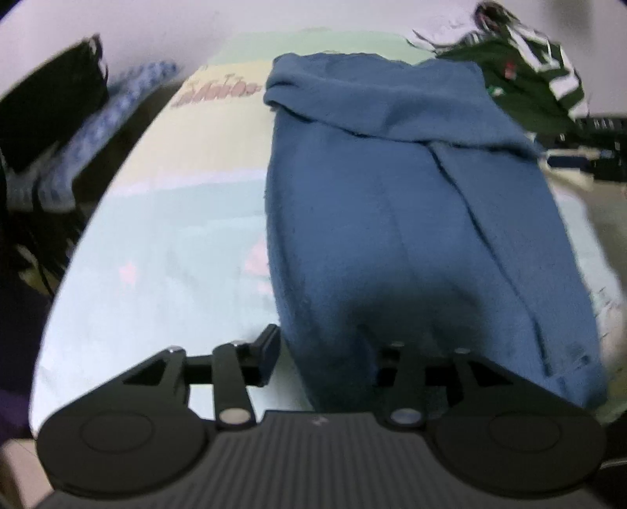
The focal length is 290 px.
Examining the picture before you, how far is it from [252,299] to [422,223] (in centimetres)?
13.0

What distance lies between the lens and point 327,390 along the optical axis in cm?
13.9

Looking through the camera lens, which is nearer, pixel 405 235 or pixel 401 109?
pixel 405 235

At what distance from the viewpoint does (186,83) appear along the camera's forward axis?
0.373 m

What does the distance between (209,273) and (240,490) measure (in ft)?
0.587

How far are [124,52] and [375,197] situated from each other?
0.808 m

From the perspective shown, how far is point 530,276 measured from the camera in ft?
0.558

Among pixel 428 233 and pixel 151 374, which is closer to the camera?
pixel 151 374

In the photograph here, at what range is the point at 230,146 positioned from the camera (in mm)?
276

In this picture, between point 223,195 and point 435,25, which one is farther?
point 435,25

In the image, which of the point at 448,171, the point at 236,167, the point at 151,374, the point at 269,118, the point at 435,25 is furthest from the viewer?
the point at 435,25

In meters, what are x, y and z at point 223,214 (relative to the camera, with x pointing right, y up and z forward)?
(-0.081, 0.038, 0.227)

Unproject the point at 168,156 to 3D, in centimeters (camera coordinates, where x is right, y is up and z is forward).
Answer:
(-16.5, 11.2, 26.8)

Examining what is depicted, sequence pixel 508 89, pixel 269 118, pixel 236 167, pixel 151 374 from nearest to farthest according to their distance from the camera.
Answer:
pixel 151 374, pixel 236 167, pixel 269 118, pixel 508 89

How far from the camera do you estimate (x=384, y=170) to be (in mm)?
227

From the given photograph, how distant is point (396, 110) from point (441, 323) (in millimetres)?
199

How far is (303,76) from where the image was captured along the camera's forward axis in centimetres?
25.2

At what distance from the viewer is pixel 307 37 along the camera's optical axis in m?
0.491

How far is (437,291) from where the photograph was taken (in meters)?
0.167

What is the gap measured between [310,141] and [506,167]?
188mm

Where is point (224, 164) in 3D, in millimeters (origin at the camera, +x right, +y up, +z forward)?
(-95, 93, 260)

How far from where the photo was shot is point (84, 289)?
0.185 m

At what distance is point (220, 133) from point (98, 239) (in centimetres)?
17.1
